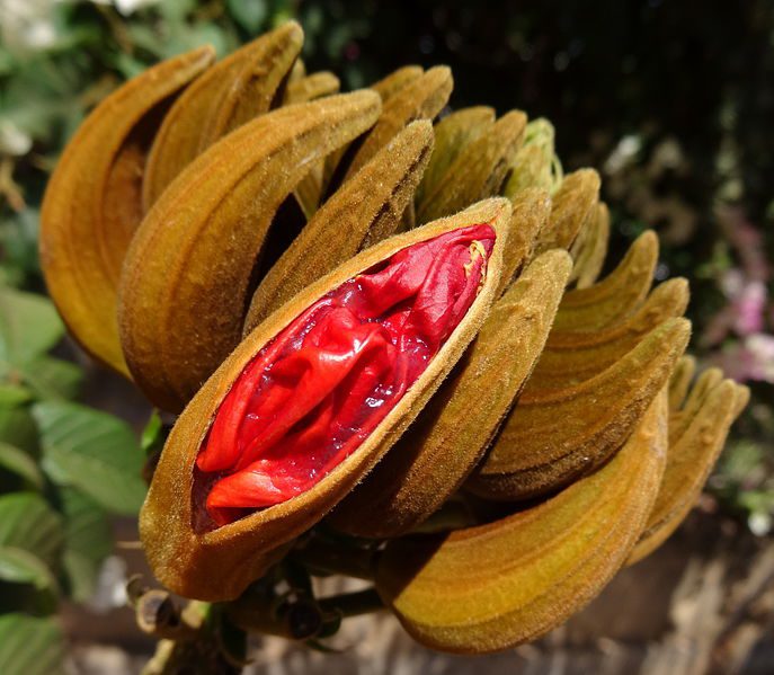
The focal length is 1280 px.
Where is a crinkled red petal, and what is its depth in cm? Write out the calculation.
Position in the image: (338, 373)
Opposite edges: (207, 502), (489, 227)
Span in the image = √((489 − 207)² + (502 − 227)²) = 394 px
Physical span ≈ 4.2 cm
Depth = focal length × physical span ÷ span in the image = 1280 × 4.2 ÷ 394 = 13.6 cm
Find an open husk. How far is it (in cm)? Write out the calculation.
Position in the image: (292, 517)
Opposite edges: (160, 578), (508, 203)
Span in the image = √((508 − 160)² + (578 − 203)²) = 512 px
Physical span ≈ 5.5 cm
Depth = focal length × physical span ÷ span in the image = 1280 × 5.5 ÷ 512 = 13.8 cm
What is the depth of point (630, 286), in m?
0.171
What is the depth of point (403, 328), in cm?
13.7
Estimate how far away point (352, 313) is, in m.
0.137
